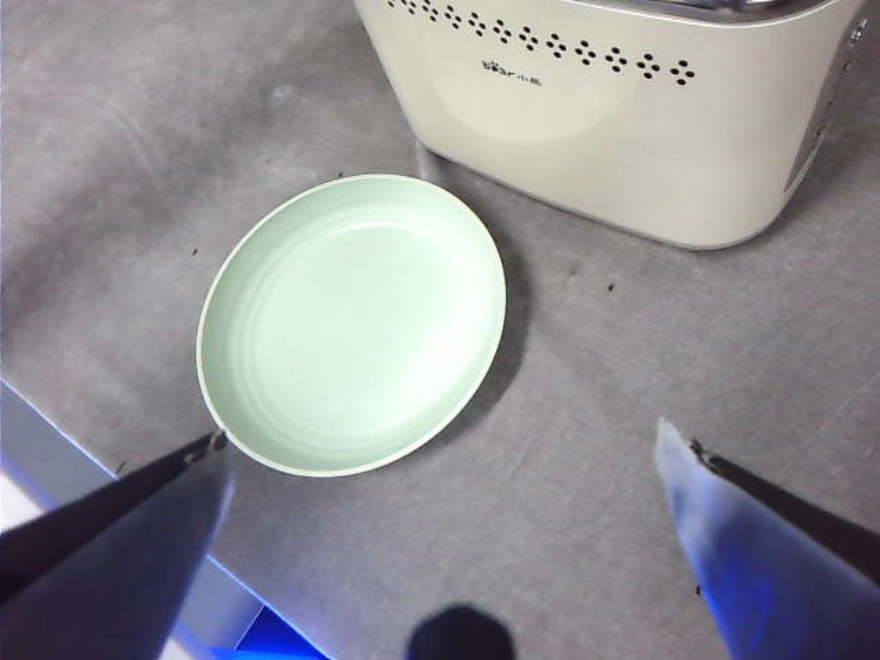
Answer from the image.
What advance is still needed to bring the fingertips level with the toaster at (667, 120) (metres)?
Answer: ~0.165m
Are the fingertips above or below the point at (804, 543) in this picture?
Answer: above
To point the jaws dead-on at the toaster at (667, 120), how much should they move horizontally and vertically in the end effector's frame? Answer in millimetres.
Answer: 93mm to the right / 59mm up
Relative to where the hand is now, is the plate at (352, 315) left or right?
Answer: left
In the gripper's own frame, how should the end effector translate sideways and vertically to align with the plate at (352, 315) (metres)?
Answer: 0.062m to the left / 0.063m down
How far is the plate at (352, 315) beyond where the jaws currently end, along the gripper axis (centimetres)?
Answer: ~25.6cm
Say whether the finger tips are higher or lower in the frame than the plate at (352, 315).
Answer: lower
